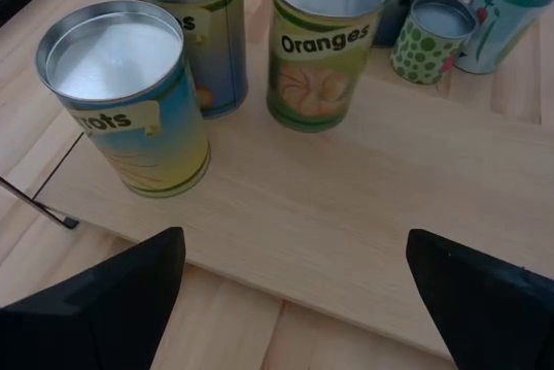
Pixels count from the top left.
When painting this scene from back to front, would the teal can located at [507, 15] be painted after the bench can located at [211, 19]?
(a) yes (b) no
b
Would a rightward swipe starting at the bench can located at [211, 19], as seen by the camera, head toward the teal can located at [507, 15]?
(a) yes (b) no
a
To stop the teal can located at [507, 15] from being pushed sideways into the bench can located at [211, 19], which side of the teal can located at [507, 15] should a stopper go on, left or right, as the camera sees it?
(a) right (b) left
b
